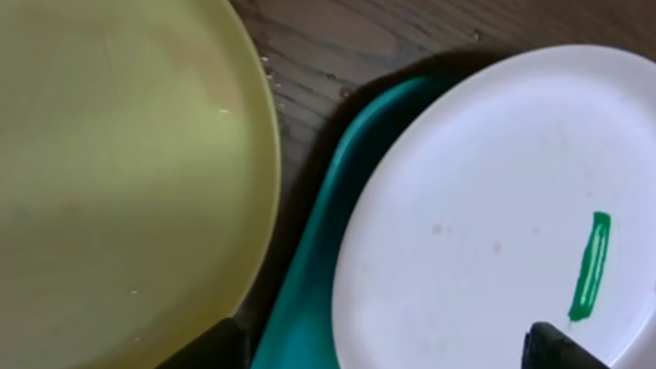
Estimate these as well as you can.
**Question:** Which side of the image is free of the yellow plate at (62, 159), left or right?
**Answer:** right

**Question:** Which side edge, left or right, could the yellow plate at (62, 159) reach with the shorter sideways trip?
**Answer:** left

